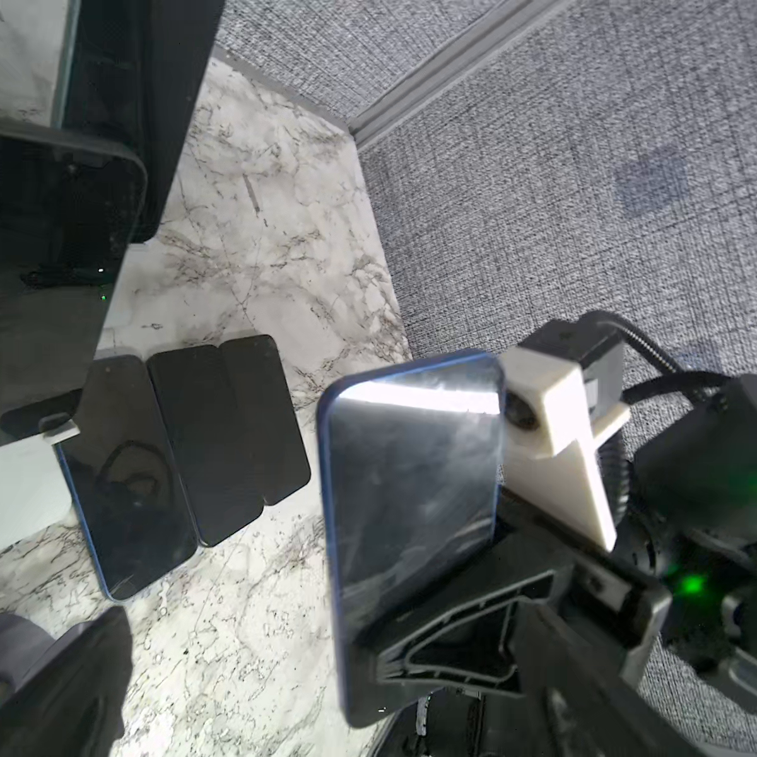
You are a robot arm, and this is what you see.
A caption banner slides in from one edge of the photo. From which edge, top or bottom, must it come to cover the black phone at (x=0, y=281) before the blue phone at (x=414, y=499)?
top
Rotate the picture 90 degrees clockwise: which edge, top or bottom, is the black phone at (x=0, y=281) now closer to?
top
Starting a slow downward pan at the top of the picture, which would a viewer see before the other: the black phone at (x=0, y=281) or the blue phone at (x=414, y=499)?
the black phone
